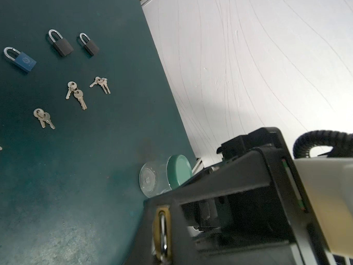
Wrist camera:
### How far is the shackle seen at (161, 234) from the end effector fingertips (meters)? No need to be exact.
0.01 m away.

